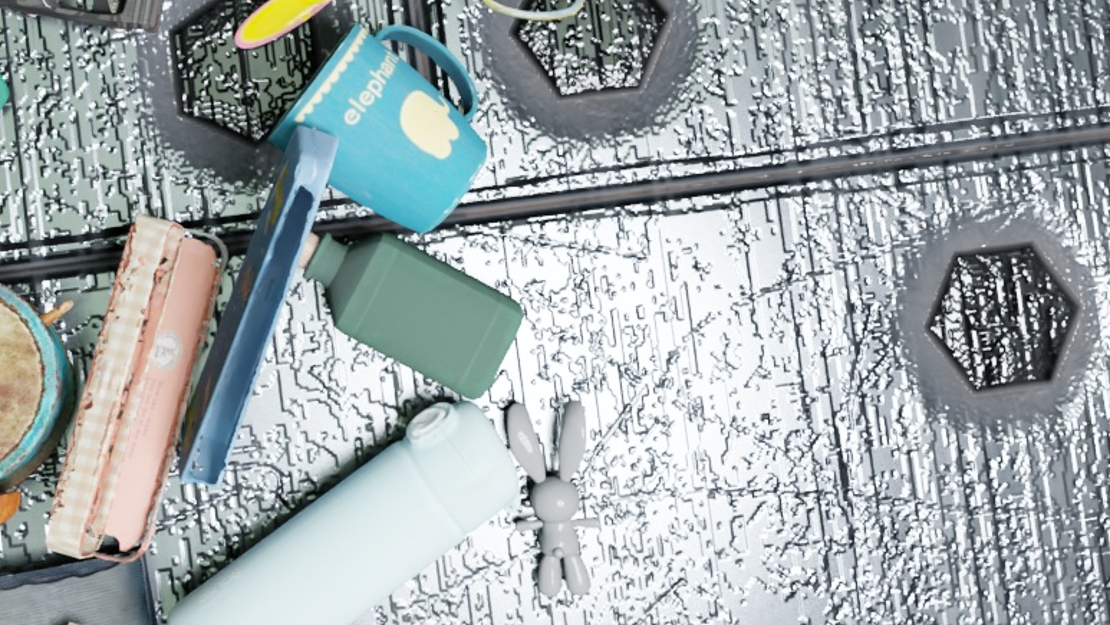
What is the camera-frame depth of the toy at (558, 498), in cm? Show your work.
Opposite edges: (564, 405), (582, 595)
True size across the line of sight ≈ 11.0 cm
Size in pixels = √((582 - 564)² + (595 - 405)²) = 191 px
Focal length ≈ 1320 px
Distance = focal length · true size / size in pixels = 1320 · 11.0 / 191 = 76.0 cm
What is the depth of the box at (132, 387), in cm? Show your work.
Opposite edges: (178, 223), (86, 559)
True size across the line of sight ≈ 19.1 cm
Size in pixels = √((178 - 86)² + (559 - 223)²) = 348 px
Distance = focal length · true size / size in pixels = 1320 · 19.1 / 348 = 72.4 cm
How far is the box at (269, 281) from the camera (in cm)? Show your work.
Opposite edges: (319, 129), (189, 482)
True size across the line of sight ≈ 20.0 cm
Size in pixels = √((319 - 189)² + (482 - 129)²) = 376 px
Distance = focal length · true size / size in pixels = 1320 · 20.0 / 376 = 70.2 cm
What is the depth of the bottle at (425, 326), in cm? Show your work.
Opposite edges: (305, 244), (508, 352)
True size across the line of sight ≈ 12.9 cm
Size in pixels = √((508 - 305)² + (352 - 244)²) = 230 px
Distance = focal length · true size / size in pixels = 1320 · 12.9 / 230 = 74.0 cm
